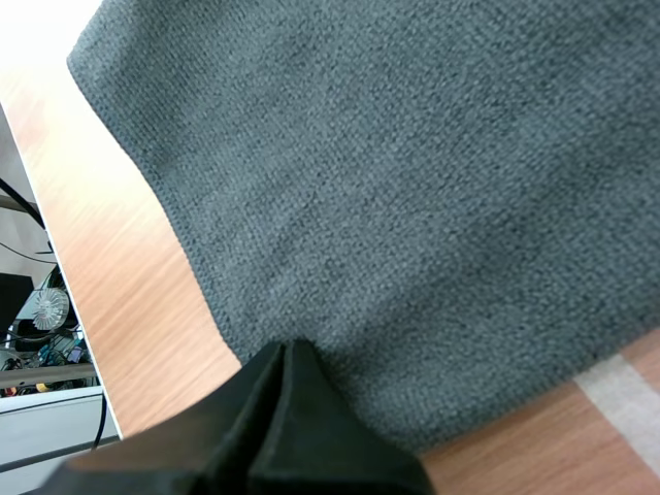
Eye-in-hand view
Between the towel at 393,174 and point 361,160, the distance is 0.011 metres.
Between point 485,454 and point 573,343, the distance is 0.036 metres.
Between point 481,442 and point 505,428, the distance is 0.007 metres.
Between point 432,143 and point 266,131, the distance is 0.054 metres.
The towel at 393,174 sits 0.118 metres from the camera.
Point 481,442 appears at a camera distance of 0.102 metres.
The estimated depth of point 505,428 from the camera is 0.100 metres.
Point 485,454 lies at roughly 0.101 metres from the camera.
